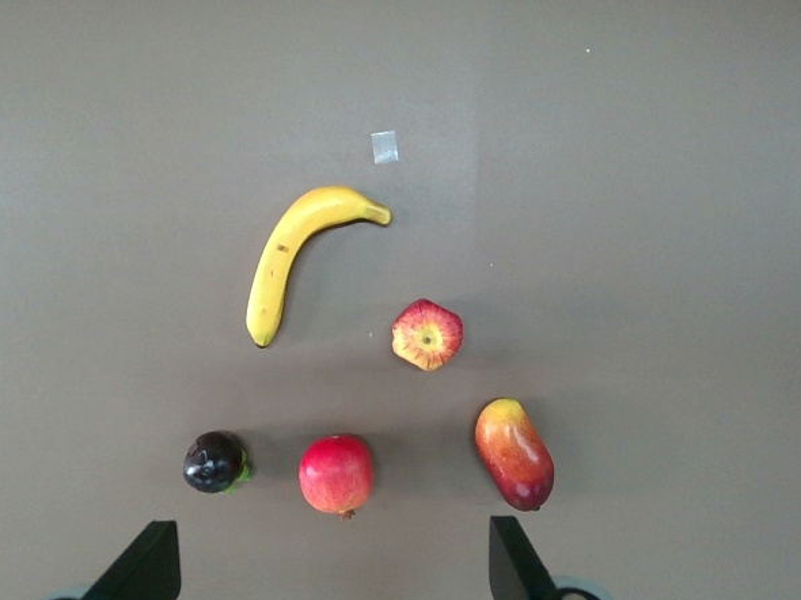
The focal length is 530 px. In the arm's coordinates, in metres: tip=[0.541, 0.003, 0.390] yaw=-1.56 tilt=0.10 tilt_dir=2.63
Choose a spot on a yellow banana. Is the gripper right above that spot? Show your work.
Yellow banana: pixel (326, 207)
Where the gripper would land: (379, 325)
Offset right in the image ≈ -0.047 m
Offset up in the image ≈ 0.122 m
Image right, in the arm's axes = (cos(yaw), sin(yaw)) = (cos(-1.56), sin(-1.56)) = (0.011, -1.000)
Image up, in the arm's axes = (-sin(yaw), cos(yaw)) = (1.000, 0.011)
Move = offset right × image right + offset up × image up = -0.047 × (0.011, -1.000) + 0.122 × (1.000, 0.011) = (0.121, 0.048) m
Target = tip + move = (0.541, 0.003) + (0.121, 0.048) = (0.662, 0.051) m
Distance to move = √(0.121² + 0.048²) = 0.130 m
Lined up (within 0.02 m)? 0.130 ≥ 0.02, so no
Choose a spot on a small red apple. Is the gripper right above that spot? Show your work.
Small red apple: pixel (428, 331)
Where the gripper would land: (379, 325)
Offset right in the image ≈ 0.047 m
Offset up in the image ≈ 0.004 m
Image right, in the arm's axes = (cos(yaw), sin(yaw)) = (cos(-1.56), sin(-1.56)) = (0.011, -1.000)
Image up, in the arm's axes = (-sin(yaw), cos(yaw)) = (1.000, 0.011)
Move = offset right × image right + offset up × image up = 0.047 × (0.011, -1.000) + 0.004 × (1.000, 0.011) = (0.005, -0.047) m
Target = tip + move = (0.541, 0.003) + (0.005, -0.047) = (0.546, -0.044) m
Distance to move = √(0.005² + (-0.047)²) = 0.047 m
Lined up (within 0.02 m)? 0.047 ≥ 0.02, so no
